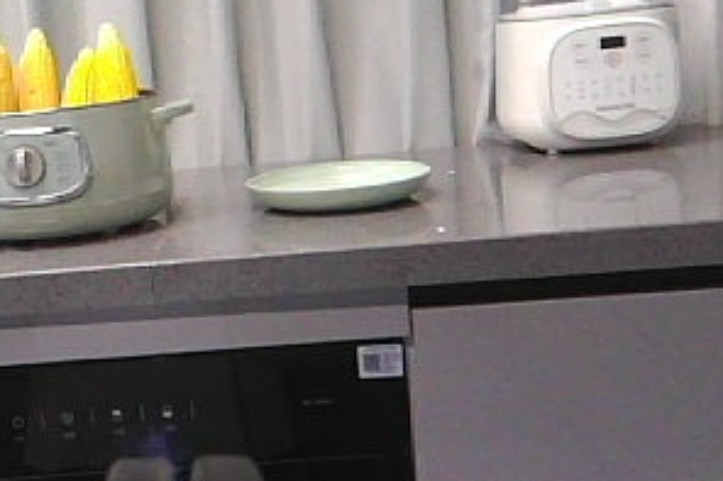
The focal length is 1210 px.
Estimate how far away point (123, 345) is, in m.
1.105
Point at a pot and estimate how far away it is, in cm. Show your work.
Pixel: (57, 172)
Edge pixels: (50, 111), (60, 235)
Apparent size = √((60 − 50)² + (235 − 111)²) = 124 px
Actual size ≈ 12.1 cm
Depth = focal length × actual size / apparent size = 1210 × 12.1 / 124 = 118.1 cm
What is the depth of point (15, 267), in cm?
111.4
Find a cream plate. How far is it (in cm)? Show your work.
Pixel: (350, 191)
Edge pixels: (250, 192), (423, 180)
Apparent size = √((423 − 250)² + (192 − 180)²) = 173 px
Actual size ≈ 17.7 cm
Depth = focal length × actual size / apparent size = 1210 × 17.7 / 173 = 123.8 cm
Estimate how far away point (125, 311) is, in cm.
108.9
